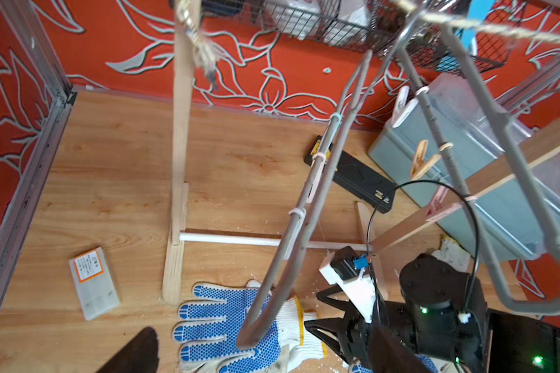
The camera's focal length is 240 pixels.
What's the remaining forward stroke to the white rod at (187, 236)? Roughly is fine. 0.31 metres.
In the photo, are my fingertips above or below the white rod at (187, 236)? Below.
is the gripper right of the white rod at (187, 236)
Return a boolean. True
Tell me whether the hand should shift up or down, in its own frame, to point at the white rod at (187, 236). Down.
